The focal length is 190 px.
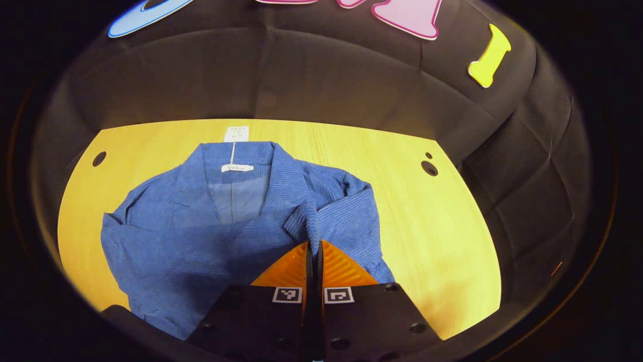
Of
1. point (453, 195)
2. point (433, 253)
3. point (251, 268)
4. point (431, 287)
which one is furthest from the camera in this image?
point (453, 195)

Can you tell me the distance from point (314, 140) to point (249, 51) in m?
0.263

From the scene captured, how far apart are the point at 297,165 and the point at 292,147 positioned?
77mm

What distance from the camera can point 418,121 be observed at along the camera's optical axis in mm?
456

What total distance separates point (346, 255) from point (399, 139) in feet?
1.522

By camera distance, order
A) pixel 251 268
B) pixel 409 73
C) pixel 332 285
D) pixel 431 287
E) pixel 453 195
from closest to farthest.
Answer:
pixel 332 285
pixel 251 268
pixel 431 287
pixel 409 73
pixel 453 195

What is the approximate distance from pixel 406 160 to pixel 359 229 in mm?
274

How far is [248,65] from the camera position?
0.282m

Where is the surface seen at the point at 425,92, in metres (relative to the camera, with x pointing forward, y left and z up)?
(0.351, -0.253, 0.240)

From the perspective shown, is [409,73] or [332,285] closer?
[332,285]

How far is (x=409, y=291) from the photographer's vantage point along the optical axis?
21.7 centimetres

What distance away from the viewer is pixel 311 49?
26.8cm

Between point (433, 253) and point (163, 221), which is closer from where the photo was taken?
point (163, 221)

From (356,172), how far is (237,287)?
0.320 m

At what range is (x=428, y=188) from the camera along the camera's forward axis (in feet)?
1.239

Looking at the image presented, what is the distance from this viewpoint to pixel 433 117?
43.6cm

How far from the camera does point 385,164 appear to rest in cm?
39.8

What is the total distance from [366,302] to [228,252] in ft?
0.629

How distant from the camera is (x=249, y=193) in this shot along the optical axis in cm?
27.3

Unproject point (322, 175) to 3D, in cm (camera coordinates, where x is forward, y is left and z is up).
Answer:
(32.4, -0.2, 1.0)

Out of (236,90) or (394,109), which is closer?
(236,90)

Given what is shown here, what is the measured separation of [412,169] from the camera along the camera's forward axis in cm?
40.7

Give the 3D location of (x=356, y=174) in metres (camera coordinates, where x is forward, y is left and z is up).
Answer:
(0.360, -0.069, 0.014)
